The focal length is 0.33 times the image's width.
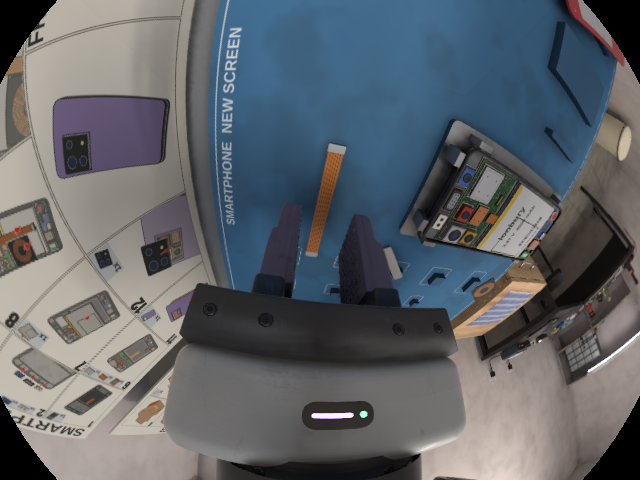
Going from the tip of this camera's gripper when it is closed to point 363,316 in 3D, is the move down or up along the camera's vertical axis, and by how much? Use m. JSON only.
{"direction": "down", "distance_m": 0.029}

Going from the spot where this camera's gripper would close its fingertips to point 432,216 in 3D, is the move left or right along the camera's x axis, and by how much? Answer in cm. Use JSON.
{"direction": "right", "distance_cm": 7.4}

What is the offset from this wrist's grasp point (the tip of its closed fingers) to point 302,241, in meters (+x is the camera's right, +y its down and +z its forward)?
(-0.016, 0.005, 0.042)

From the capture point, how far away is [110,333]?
0.104m

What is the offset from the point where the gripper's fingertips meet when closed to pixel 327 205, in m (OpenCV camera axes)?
(0.004, -0.019, 0.014)

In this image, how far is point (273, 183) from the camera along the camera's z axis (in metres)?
0.136

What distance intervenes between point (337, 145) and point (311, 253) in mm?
93

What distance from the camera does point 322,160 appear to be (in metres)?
0.125

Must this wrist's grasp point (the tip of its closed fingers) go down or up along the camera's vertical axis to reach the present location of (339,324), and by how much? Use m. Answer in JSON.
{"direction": "down", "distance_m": 0.030}

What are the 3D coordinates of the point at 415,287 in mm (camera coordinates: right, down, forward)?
(107, 53, 221)

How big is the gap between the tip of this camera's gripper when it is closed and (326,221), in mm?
29

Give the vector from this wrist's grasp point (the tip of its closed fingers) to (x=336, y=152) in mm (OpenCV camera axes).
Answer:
(8, -47, -13)

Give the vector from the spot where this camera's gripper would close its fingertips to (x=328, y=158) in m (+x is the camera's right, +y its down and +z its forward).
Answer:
(0.004, -0.044, -0.010)

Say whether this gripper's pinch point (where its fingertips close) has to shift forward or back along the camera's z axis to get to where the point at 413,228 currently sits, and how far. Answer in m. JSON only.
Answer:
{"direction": "forward", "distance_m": 0.023}

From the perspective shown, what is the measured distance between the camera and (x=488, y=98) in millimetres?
84

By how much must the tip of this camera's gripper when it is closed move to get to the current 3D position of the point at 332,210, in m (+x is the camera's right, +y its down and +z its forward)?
(0.008, -0.017, 0.020)

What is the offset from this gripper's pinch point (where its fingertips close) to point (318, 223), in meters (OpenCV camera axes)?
(-0.002, -0.008, 0.025)

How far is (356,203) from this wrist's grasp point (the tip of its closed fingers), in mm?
36
